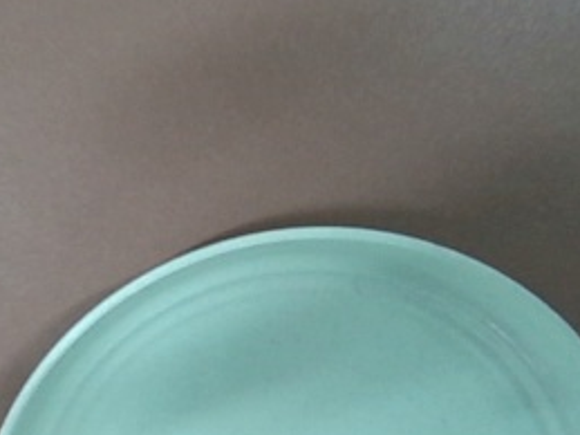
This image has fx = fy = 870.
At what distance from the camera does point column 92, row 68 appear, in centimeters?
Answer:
25.9 cm
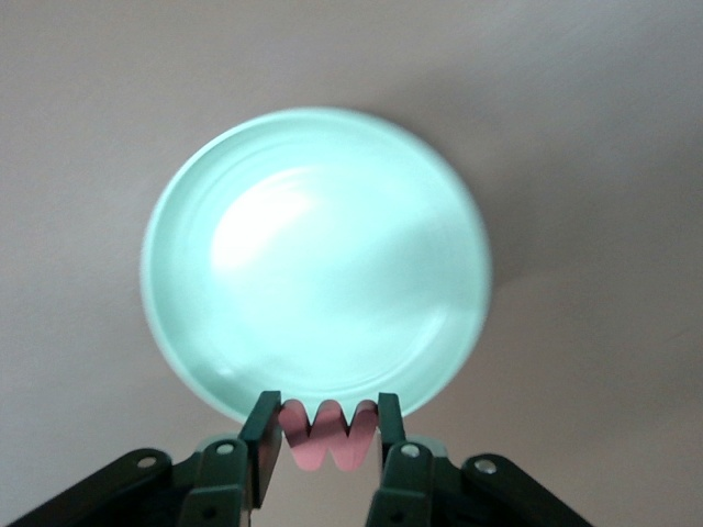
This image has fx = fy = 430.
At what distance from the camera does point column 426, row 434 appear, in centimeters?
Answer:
30.4 cm
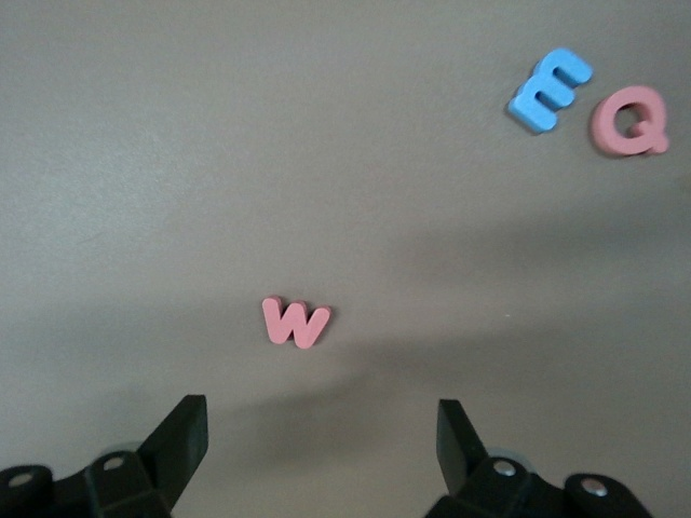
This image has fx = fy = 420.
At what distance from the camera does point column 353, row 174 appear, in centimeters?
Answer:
21.8 cm
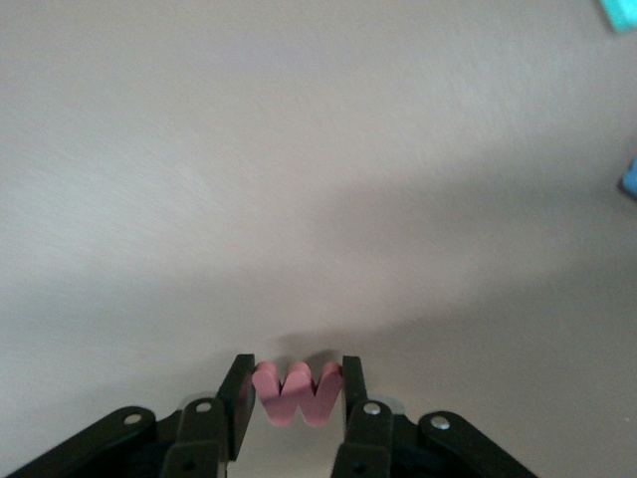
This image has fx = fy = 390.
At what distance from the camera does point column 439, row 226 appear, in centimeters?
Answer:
17.0 cm
